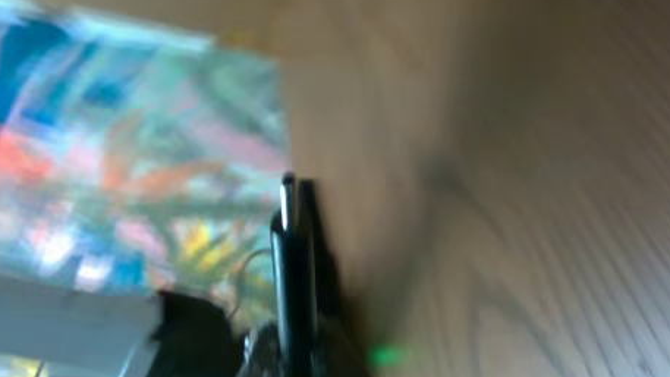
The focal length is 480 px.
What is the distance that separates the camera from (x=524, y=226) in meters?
0.25

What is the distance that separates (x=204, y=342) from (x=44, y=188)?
2.578 ft

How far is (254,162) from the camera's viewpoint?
3.299 feet

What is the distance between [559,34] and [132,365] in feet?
1.08

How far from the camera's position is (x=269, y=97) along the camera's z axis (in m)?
0.89

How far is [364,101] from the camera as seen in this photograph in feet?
1.45

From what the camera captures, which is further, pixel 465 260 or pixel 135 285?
pixel 135 285

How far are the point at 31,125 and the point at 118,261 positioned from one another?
456 mm

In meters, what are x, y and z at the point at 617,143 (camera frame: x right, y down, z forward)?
(0.116, -0.019, 0.208)

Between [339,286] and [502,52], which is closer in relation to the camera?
[502,52]

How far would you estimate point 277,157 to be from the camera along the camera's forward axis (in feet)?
3.31

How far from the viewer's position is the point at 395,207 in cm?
37.0

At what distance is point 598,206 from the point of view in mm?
213

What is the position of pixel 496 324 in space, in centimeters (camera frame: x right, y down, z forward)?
(8.4, 7.1, 25.9)

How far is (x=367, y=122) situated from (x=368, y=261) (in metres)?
0.12

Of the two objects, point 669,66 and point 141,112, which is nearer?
point 669,66

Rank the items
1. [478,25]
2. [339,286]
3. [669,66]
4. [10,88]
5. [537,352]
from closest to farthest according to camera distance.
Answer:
[669,66], [537,352], [478,25], [339,286], [10,88]

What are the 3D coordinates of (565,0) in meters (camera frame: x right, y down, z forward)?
(0.112, -0.092, 0.242)

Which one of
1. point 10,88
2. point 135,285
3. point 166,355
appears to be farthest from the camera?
point 135,285

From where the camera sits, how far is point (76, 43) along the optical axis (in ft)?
2.40

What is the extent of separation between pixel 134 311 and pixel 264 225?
822mm

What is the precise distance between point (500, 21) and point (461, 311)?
6.68 inches

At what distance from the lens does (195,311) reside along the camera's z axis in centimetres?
36.7
